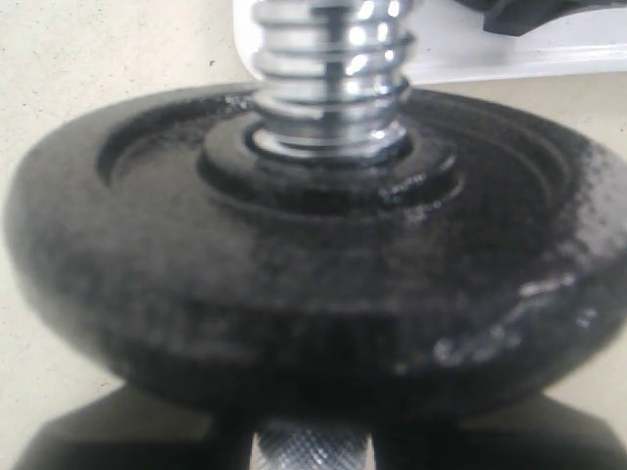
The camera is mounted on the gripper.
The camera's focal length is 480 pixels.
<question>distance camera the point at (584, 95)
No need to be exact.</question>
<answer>I'd estimate 0.26 m.</answer>
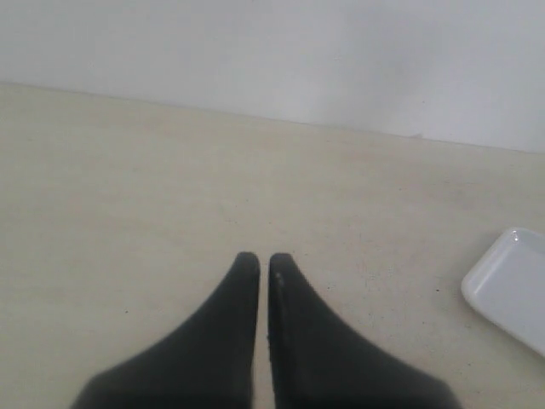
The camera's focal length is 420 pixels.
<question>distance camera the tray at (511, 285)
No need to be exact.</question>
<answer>I'd estimate 0.43 m.</answer>
